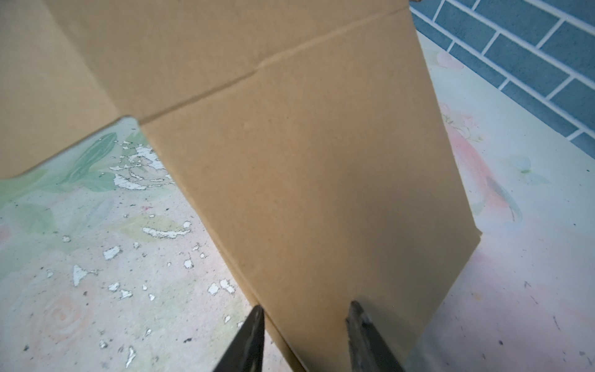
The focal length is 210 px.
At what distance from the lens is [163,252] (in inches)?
7.03

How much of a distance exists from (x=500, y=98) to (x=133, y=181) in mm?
522

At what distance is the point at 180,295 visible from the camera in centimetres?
16.4

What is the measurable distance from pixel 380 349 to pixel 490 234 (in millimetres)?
226

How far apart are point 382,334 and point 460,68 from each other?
1.479 feet

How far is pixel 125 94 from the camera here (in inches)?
2.29

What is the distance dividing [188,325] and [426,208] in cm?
18.7

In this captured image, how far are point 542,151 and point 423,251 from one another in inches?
12.13

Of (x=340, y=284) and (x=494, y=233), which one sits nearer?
(x=340, y=284)

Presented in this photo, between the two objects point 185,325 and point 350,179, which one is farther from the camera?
point 185,325

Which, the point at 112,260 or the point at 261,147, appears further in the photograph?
the point at 112,260

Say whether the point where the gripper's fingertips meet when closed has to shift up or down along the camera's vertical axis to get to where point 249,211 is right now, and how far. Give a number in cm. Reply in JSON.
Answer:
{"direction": "up", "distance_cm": 4.4}

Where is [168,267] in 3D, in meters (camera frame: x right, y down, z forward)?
(-0.110, 0.057, 0.173)

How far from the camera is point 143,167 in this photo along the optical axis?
21.7 cm

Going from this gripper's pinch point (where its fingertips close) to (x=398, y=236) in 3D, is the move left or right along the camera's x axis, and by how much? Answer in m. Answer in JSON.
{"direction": "right", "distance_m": 0.058}

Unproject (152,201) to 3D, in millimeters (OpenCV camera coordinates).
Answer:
(-142, 7, 200)

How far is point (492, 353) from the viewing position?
16.4cm

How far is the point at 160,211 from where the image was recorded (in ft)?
0.643

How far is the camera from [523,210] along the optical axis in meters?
0.235

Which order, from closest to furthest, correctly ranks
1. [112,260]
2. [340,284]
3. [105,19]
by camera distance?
[105,19]
[340,284]
[112,260]

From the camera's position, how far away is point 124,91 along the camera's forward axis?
2.29 inches

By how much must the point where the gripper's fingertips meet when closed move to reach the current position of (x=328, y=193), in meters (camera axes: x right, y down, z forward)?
(0.013, -0.051, 0.004)

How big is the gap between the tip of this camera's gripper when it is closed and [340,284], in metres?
0.021

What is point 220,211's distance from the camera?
0.240ft

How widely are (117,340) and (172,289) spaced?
1.66 inches

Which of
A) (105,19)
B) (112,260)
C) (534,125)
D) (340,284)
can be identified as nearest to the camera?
(105,19)

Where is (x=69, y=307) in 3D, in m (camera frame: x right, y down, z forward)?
(-0.171, 0.079, 0.154)
